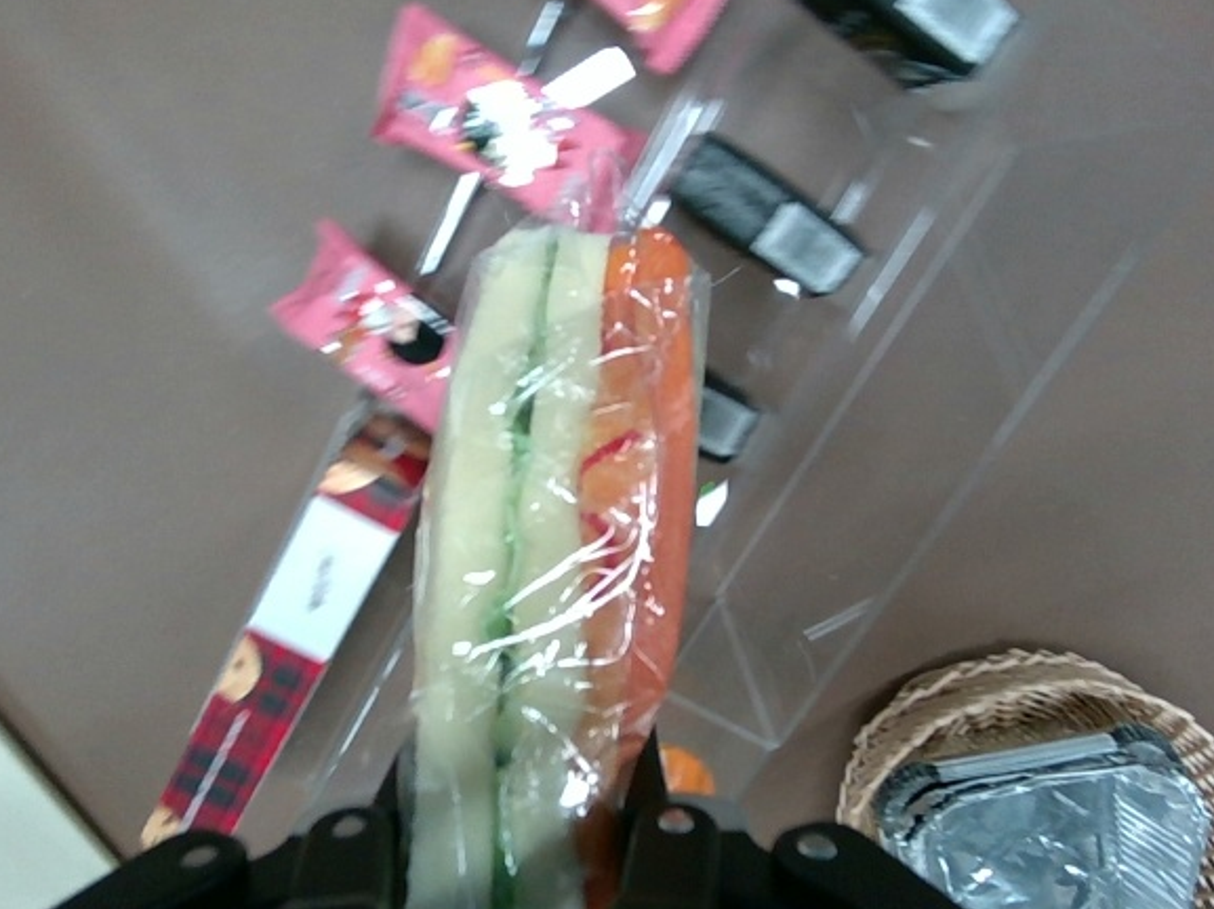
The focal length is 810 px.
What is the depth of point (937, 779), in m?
0.435
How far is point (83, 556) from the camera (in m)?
0.484
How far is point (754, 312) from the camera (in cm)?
43.7
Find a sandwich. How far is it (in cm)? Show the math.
Pixel: (550, 596)
Endpoints: (416, 595), (683, 613)
Size in pixels = √((683 - 416)² + (613 - 595)²) = 268 px
Actual size ≈ 4.4 cm
Distance = focal length · actual size / size in pixels = 810 · 4.4 / 268 = 13.3 cm
